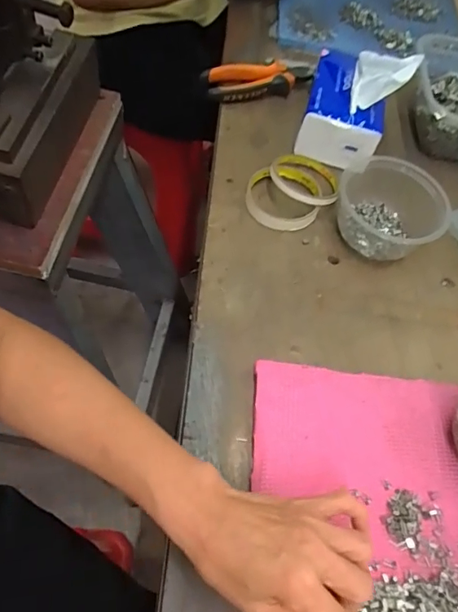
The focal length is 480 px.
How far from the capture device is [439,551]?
0.37 metres

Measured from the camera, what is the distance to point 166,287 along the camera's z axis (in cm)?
101.8

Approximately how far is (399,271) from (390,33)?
428mm

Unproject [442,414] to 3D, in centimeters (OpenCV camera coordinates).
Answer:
(18.9, 9.6, 42.4)

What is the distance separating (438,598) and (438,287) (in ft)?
0.97

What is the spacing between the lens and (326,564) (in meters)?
0.29

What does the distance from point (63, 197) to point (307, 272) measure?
0.29 meters

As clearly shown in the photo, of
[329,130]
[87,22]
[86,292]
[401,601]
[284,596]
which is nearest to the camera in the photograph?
[284,596]

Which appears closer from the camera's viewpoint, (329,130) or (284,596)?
(284,596)

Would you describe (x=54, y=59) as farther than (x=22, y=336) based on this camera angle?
Yes

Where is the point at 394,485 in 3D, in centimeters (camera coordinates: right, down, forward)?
(13.4, 14.6, 38.9)

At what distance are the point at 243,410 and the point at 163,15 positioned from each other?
685 mm

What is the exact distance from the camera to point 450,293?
1.686 ft

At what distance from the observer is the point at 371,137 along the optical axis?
0.54m

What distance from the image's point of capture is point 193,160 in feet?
3.55

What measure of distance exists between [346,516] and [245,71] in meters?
0.55

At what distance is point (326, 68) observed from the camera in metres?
0.59

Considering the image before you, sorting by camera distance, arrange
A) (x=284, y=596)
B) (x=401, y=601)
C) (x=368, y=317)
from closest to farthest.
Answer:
(x=284, y=596), (x=401, y=601), (x=368, y=317)

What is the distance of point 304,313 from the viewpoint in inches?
18.73

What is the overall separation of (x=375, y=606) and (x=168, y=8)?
82.7cm

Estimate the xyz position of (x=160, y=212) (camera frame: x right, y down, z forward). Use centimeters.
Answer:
(-17.6, -24.1, 124.3)

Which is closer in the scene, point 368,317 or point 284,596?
point 284,596

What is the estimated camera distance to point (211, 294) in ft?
1.54
